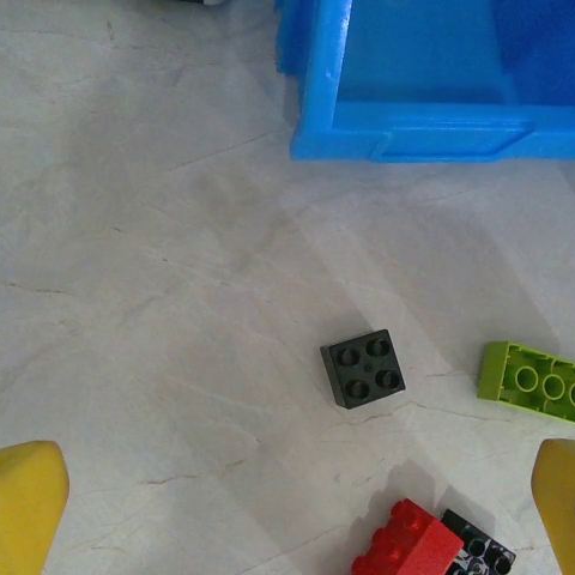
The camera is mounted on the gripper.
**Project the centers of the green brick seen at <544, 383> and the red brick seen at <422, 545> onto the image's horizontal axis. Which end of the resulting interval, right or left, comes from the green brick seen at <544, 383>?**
right

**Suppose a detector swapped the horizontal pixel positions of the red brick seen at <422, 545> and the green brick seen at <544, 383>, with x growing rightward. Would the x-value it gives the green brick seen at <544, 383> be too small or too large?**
too small

